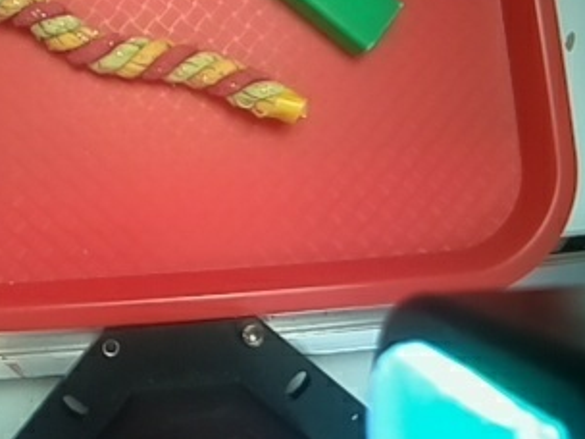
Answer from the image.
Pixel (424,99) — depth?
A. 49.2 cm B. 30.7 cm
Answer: B
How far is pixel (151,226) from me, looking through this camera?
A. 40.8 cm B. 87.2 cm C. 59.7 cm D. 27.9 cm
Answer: D
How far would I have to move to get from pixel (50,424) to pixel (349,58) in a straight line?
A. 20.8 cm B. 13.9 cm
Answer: A
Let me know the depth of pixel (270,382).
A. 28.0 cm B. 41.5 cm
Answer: A
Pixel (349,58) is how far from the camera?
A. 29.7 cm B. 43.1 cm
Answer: A
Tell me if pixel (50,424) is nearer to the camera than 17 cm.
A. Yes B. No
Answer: B
